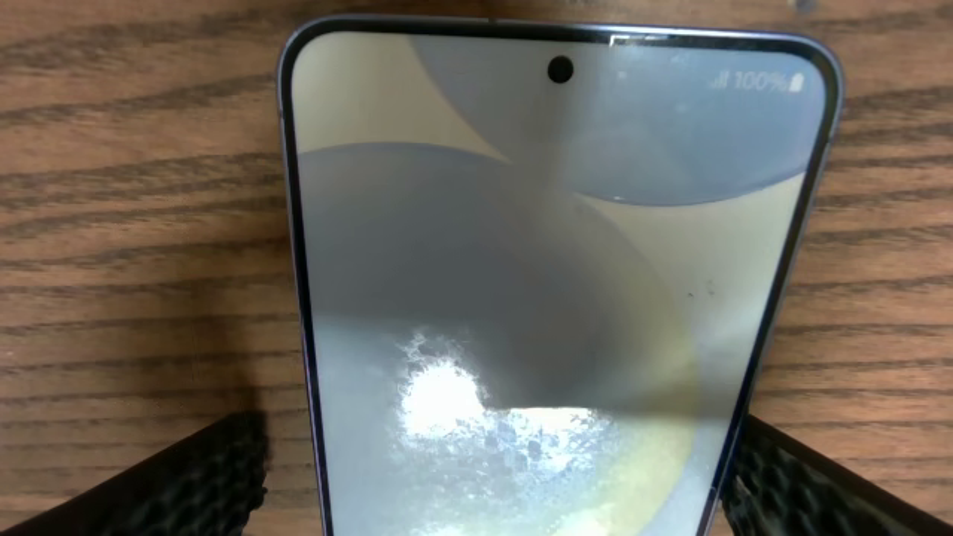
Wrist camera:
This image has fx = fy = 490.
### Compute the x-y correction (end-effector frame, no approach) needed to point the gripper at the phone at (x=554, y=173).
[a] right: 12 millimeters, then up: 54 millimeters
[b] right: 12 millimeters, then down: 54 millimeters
[a]

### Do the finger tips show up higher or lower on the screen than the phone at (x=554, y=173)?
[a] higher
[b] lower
[b]

